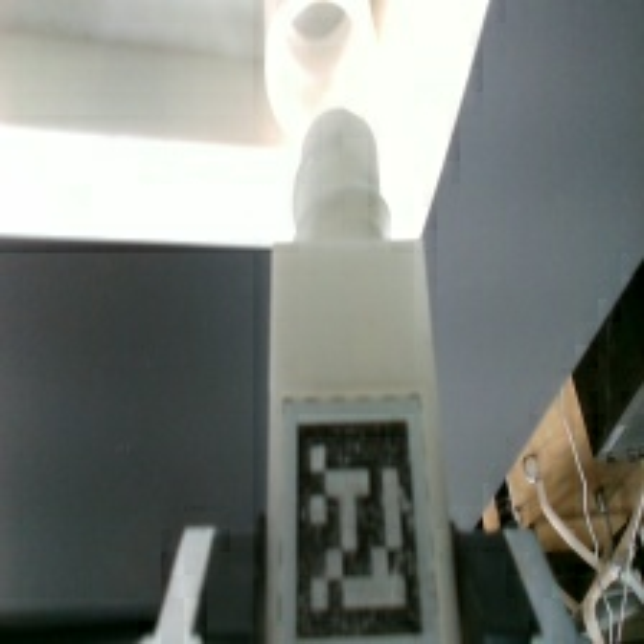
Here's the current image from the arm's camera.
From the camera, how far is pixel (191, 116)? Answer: Around 14.5 cm
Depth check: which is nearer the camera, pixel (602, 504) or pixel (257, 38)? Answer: Pixel (257, 38)
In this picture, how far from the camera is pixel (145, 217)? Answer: Around 15.5 cm
